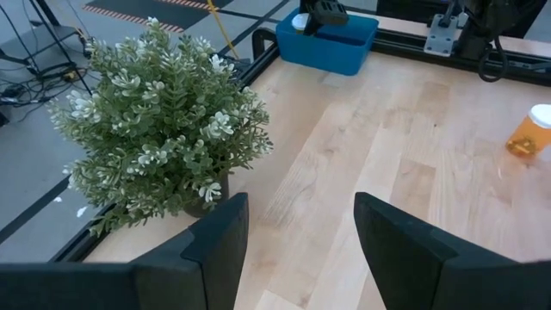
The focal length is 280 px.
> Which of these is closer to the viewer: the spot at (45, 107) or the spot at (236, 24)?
The spot at (45, 107)
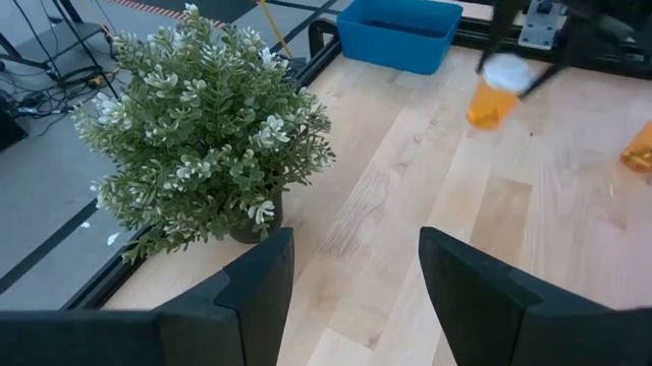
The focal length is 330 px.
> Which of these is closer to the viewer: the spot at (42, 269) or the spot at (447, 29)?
The spot at (447, 29)
